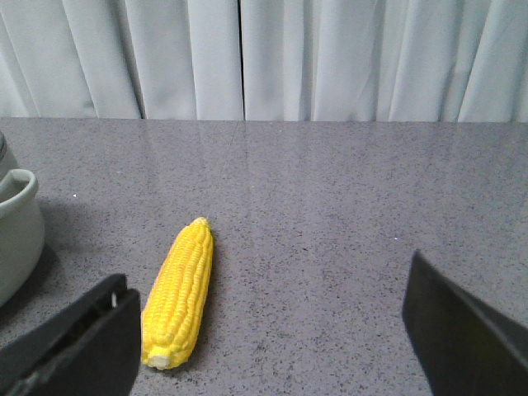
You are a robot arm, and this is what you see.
The true width of the corn is 4.7cm.
